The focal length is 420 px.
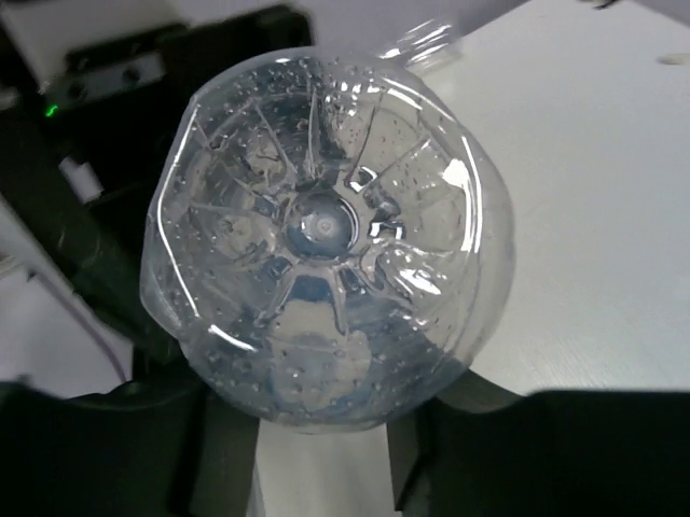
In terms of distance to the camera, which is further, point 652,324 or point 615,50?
point 615,50

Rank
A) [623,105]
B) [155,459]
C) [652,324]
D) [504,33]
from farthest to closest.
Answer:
[504,33], [623,105], [652,324], [155,459]

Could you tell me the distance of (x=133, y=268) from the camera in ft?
0.54

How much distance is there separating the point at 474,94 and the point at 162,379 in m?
0.64

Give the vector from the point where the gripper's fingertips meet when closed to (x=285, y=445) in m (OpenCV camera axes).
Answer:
(-0.056, 0.170, 0.286)

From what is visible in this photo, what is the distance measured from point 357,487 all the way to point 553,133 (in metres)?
0.47

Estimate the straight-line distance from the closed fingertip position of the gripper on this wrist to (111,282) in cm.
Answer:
8.4

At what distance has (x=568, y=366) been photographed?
38.0 centimetres

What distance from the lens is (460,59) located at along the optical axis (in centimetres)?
67.5

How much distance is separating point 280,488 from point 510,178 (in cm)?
43.3

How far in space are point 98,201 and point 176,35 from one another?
2.89 inches

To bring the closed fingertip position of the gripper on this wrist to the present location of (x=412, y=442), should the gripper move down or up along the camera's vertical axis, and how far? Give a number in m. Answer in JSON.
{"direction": "down", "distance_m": 0.021}

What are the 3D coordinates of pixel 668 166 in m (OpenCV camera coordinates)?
(0.347, -0.106, 0.447)

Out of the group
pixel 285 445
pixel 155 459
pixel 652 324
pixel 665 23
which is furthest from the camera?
pixel 665 23

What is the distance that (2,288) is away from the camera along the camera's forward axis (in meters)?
0.78

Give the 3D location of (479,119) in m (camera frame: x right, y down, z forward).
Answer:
(0.187, -0.205, 0.588)

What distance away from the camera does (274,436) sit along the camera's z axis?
44.5cm

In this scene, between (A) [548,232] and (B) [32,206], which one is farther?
(A) [548,232]

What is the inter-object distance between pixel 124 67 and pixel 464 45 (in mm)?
662

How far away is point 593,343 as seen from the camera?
0.38m

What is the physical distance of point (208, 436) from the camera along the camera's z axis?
84 mm

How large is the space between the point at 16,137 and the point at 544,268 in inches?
17.24

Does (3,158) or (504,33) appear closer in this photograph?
(3,158)

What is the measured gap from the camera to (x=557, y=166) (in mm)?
498

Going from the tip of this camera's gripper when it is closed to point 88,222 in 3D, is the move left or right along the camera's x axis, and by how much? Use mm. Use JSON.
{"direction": "left", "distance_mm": 88}

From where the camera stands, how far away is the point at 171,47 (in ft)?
0.54

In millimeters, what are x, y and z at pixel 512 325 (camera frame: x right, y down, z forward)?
(166, 60, 418)
